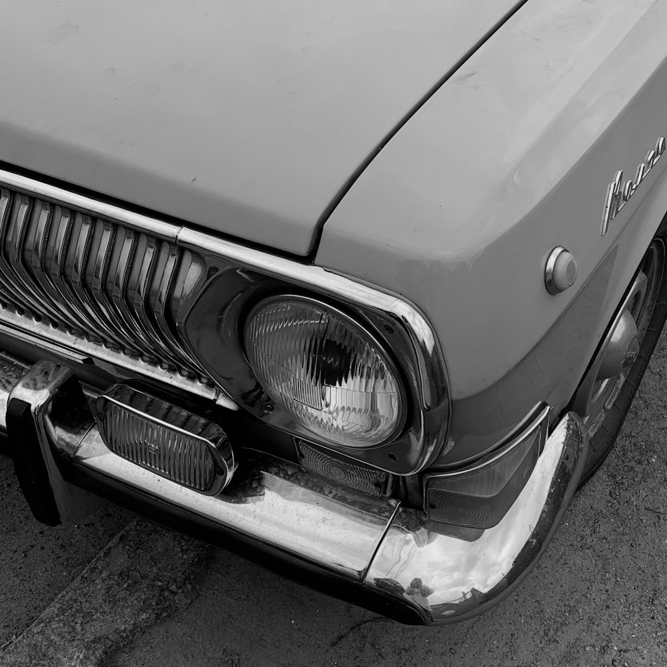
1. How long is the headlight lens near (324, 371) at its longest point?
171 millimetres
